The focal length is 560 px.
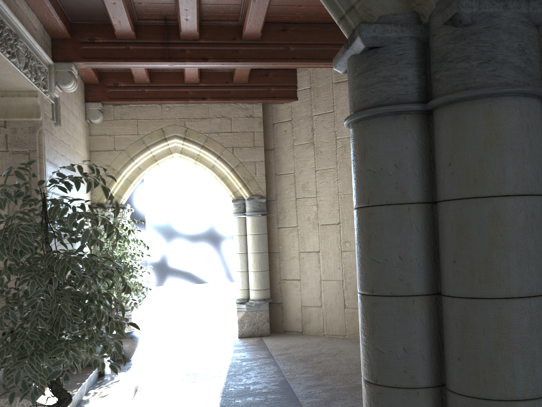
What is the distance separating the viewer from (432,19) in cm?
138

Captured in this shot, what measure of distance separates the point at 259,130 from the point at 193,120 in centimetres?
83

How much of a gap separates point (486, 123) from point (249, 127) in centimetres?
595

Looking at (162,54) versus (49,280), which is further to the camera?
(162,54)

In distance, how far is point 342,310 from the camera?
6607mm

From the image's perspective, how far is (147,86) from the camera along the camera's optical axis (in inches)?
270

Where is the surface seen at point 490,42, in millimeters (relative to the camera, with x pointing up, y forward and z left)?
(365, 1280, -500)

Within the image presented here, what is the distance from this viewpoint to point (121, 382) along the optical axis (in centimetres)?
449

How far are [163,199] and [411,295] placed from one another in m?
7.65

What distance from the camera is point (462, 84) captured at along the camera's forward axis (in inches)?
51.3

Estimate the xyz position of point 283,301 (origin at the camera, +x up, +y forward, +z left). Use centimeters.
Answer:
(-126, 714, -17)

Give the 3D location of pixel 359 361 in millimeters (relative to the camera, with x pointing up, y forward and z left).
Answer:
(-1519, 5267, -850)

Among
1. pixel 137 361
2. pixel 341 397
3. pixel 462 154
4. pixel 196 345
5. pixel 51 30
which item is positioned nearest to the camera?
pixel 462 154

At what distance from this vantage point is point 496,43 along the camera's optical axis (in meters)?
1.28

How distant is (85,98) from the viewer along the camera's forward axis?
6.76 meters

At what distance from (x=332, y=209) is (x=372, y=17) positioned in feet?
17.5

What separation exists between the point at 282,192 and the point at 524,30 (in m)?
5.92

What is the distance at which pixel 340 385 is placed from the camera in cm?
447

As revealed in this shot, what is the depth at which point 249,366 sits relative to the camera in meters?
5.32

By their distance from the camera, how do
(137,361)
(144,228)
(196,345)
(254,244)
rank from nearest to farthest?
(137,361), (196,345), (254,244), (144,228)

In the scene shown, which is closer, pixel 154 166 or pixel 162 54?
pixel 162 54

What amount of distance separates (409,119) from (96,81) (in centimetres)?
592

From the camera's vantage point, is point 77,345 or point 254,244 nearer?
point 77,345
